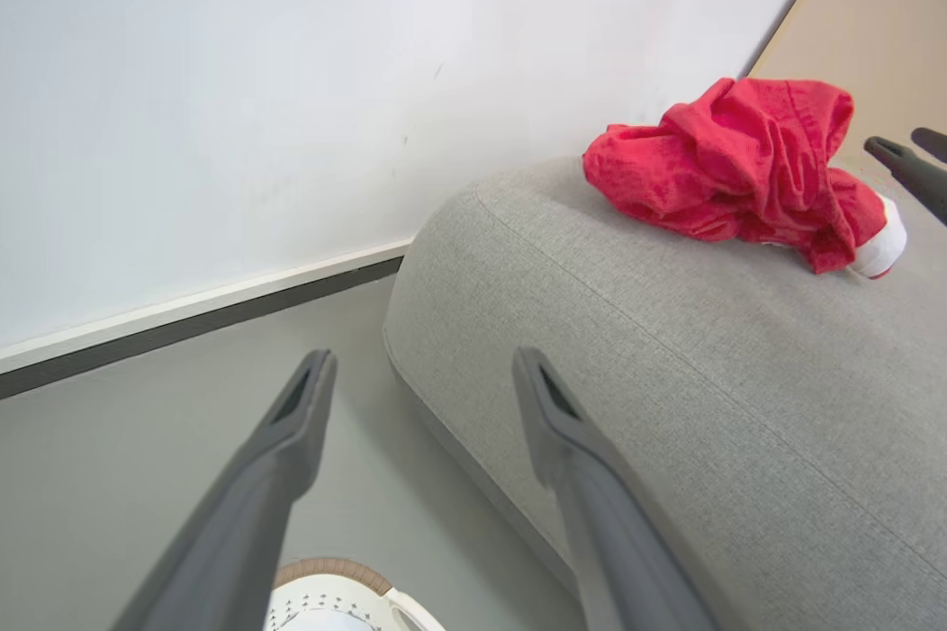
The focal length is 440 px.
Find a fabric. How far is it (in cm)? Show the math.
Location: (720, 175)
Edge pixels: (720, 240), (765, 80)
Span in the image = sqrt((765 - 720)^2 + (240 - 80)^2) = 166 px
Real span ≈ 13.2 cm
Depth = focal length * real span / span in the image = 440 * 13.2 / 166 = 35.0 cm
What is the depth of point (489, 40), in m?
0.609
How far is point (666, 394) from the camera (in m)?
0.312
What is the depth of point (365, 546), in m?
0.480
